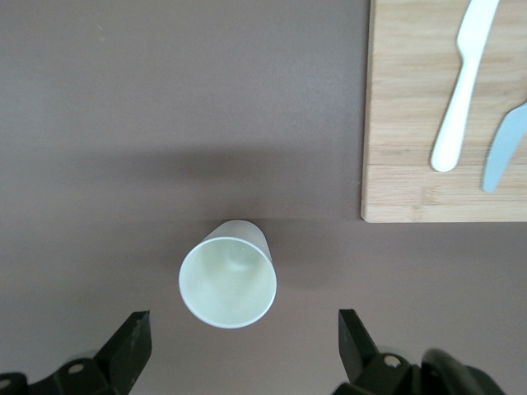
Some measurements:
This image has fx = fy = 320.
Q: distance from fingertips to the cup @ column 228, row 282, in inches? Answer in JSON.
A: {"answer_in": 5.5}
